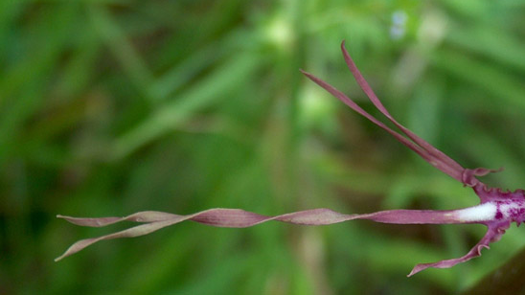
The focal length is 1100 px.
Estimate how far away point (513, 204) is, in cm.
15.5
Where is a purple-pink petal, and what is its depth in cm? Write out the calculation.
Location: (257, 219)
Opposite edges: (58, 216), (478, 219)
Apparent span = √((478 - 58)² + (219 - 216)²) = 420 px
True span ≈ 5.6 cm
Depth = focal length × true span / apparent span = 1100 × 5.6 / 420 = 14.7 cm
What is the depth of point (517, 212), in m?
0.154
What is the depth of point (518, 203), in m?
0.155
